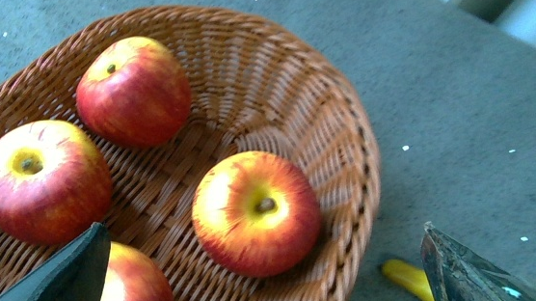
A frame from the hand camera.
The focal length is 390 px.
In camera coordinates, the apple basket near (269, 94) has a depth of 0.315 metres.
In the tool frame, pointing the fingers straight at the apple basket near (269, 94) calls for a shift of 0.027 metres to the right and 0.045 metres down.
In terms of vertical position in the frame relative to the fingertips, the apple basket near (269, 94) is further up.
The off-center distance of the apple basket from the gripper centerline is 0.027 metres to the right.
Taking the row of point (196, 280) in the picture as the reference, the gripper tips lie above it.
